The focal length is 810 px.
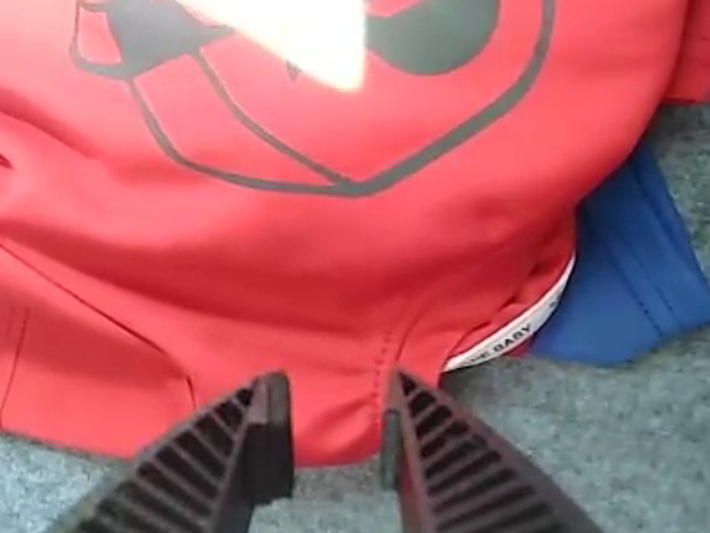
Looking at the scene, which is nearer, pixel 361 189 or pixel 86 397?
pixel 361 189

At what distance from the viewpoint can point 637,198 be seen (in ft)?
0.789

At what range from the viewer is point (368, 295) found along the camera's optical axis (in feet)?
0.716

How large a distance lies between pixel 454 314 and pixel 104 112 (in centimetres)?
10.9

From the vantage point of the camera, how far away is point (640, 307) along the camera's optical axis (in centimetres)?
23.7

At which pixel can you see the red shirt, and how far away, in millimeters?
(303, 187), 200 millimeters

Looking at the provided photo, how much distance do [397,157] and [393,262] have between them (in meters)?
0.027

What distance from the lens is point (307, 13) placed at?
0.688 ft

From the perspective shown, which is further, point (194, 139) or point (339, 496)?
point (339, 496)

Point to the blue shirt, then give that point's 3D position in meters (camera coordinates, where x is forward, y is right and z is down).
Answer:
(642, 277), at (0.237, 0.083, 0.003)

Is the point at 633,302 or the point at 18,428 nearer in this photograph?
the point at 633,302

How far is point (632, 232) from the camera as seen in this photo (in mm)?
240

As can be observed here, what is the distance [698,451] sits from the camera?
245mm

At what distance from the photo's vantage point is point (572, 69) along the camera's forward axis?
20.2 centimetres

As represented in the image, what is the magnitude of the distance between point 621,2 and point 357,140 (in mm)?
73

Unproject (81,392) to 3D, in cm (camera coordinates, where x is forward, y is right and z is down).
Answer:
(26.9, -9.1, 4.2)

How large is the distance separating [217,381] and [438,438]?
12.8 cm

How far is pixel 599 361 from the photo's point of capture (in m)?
0.243

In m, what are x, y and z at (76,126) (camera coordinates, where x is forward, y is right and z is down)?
(0.218, -0.076, -0.038)
